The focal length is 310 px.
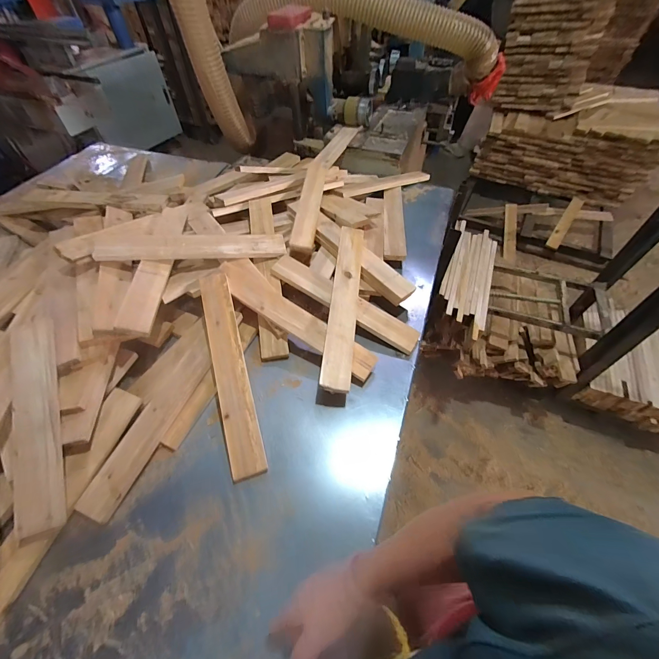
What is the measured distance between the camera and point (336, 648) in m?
0.488

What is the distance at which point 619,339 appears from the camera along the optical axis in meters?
1.161

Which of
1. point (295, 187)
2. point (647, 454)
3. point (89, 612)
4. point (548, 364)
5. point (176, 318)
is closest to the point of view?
point (89, 612)

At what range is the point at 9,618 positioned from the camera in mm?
526

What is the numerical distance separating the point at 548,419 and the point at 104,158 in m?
2.598

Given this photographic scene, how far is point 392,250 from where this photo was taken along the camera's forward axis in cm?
101.9

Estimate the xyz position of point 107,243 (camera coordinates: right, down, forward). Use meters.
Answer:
(-0.557, -0.215, 0.784)

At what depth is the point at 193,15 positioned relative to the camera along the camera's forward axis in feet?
3.766

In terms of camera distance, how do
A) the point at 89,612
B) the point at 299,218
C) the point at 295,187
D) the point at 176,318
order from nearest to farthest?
the point at 89,612 < the point at 176,318 < the point at 299,218 < the point at 295,187

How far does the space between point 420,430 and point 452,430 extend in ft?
0.511

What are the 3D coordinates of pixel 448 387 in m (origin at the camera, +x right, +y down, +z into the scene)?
(0.646, 0.315, 1.701)

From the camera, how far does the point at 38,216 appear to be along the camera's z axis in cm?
124.6

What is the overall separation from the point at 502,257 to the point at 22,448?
8.625 feet

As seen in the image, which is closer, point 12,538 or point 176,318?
point 12,538

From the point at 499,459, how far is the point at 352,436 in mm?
1083

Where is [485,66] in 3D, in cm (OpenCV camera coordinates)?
(74.2, -125.4, 149.0)

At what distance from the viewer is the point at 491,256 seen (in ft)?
4.348

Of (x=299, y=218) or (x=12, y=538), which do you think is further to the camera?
(x=299, y=218)

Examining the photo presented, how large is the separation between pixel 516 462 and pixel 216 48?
2.165 m

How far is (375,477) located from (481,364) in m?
0.926

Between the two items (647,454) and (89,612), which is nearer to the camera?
(89,612)

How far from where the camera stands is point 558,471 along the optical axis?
1375 millimetres

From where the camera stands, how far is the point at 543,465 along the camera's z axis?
1393mm
